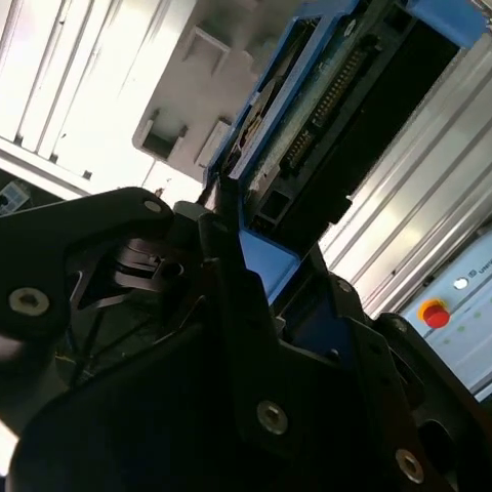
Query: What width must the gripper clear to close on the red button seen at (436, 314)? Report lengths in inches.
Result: 1.4
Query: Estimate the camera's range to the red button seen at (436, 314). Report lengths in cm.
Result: 50.0
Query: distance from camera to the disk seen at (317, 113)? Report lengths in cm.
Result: 12.0
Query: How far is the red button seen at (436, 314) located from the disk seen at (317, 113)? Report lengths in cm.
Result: 45.9
